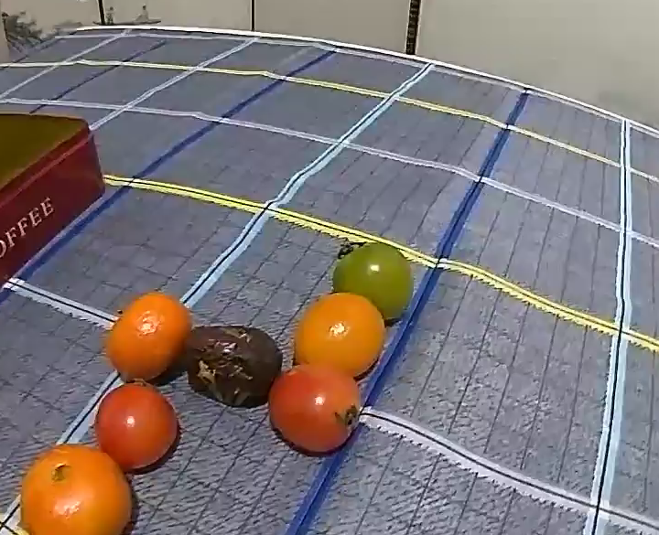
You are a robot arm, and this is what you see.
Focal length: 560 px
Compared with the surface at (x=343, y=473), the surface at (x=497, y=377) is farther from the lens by 41 mm.
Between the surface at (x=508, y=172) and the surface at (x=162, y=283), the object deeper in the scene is the surface at (x=508, y=172).
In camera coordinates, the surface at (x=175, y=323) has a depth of 216 mm.
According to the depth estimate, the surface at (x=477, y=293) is 277 mm from the camera.
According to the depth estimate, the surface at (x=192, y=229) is 317 mm from the camera.
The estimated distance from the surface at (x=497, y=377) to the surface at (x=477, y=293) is 55 mm.
